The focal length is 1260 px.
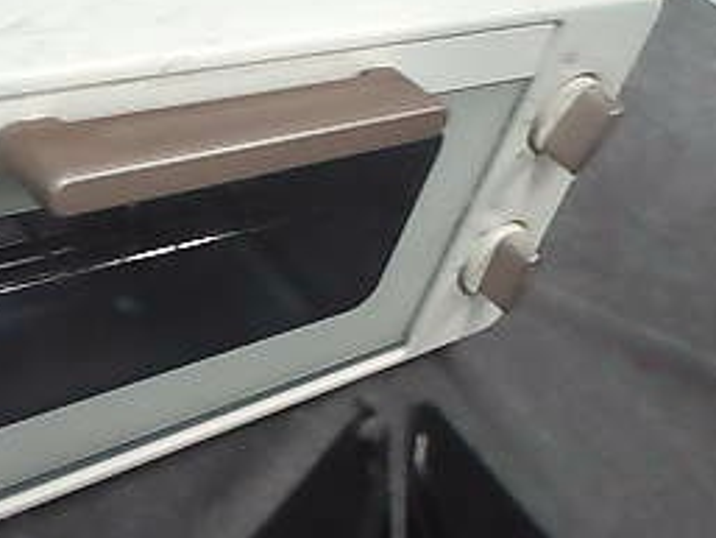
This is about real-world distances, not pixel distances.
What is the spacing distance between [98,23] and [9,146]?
0.044 meters

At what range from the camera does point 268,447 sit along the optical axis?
52.1cm

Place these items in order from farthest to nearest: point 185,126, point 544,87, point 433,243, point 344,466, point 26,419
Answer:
point 433,243 > point 544,87 > point 26,419 > point 185,126 > point 344,466

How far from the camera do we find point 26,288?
14.23 inches

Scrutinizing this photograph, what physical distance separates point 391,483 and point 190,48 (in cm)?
24.2

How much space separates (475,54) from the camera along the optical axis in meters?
0.414

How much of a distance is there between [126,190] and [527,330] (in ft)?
1.191

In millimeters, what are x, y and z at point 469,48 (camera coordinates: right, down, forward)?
(37, -72, 409)

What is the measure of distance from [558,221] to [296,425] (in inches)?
9.96

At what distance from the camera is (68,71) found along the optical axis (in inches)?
11.98

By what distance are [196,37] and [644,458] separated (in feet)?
1.135

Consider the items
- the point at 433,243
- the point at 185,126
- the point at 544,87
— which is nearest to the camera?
the point at 185,126

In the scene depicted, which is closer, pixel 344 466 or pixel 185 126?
pixel 344 466

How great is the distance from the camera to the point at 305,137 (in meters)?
0.338

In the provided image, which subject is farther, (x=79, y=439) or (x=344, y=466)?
(x=79, y=439)

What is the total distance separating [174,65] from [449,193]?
0.561ft

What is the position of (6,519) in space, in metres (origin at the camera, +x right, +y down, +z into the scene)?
(-0.122, 0.087, 0.459)

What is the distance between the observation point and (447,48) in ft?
1.315

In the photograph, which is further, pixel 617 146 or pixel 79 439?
pixel 617 146

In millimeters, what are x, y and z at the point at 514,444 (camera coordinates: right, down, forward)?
(69, 77, 570)

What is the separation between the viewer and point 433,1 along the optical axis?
1.307 feet

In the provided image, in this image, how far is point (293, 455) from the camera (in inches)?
20.51

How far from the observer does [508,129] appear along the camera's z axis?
0.463m
